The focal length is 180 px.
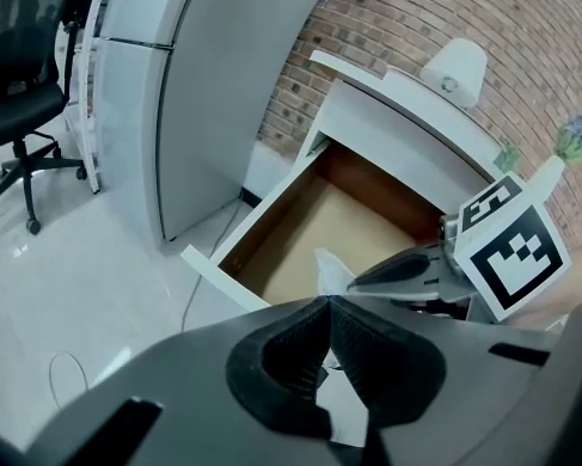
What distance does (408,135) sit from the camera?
0.605 ft

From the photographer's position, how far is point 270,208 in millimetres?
238

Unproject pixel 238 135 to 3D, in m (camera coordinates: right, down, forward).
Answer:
(-0.231, -0.398, 0.690)

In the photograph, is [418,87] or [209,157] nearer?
[418,87]

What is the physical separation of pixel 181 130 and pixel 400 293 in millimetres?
615

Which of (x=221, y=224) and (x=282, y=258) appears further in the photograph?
(x=221, y=224)

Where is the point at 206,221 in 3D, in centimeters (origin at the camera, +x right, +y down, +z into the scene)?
(-41.6, -4.9, 86.9)

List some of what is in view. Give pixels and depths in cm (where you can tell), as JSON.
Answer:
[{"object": "office chair", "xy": [17, 111]}, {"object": "tall white cabinet", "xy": [178, 63]}, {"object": "drawer", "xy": [251, 221], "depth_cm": 21.6}]

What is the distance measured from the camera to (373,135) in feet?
0.69

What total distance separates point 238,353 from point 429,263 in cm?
16.9

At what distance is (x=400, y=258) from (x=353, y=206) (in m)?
0.21

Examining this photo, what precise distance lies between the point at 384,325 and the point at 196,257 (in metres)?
0.14

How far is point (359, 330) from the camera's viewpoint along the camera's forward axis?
0.248ft

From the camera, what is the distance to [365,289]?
0.17 metres

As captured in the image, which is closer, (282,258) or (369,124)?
(369,124)

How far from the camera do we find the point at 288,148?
2.757 ft

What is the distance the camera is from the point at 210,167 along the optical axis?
26.57 inches

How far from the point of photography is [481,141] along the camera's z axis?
0.15m
